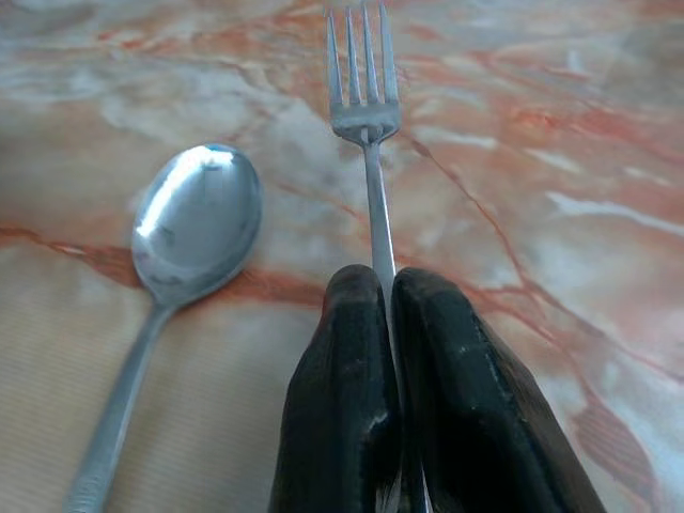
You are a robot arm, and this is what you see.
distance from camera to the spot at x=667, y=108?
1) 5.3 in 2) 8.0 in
2
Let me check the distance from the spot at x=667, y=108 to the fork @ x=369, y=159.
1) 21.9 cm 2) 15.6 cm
2
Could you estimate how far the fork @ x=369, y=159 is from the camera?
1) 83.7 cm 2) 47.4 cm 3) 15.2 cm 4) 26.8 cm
3
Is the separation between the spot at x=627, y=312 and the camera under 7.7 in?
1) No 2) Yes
2
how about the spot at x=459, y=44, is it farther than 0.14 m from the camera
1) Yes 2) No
1
